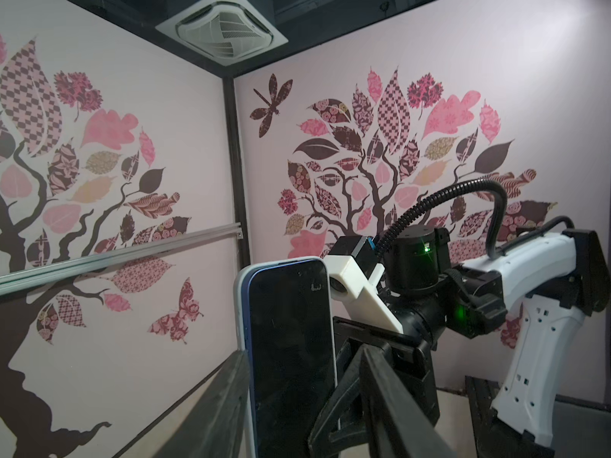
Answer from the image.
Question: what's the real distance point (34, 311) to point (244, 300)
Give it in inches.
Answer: 24.3 inches or so.

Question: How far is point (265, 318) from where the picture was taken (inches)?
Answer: Its depth is about 6.3 inches.

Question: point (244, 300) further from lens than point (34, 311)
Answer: Nope

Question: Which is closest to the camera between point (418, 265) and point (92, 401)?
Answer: Point (418, 265) is nearer.

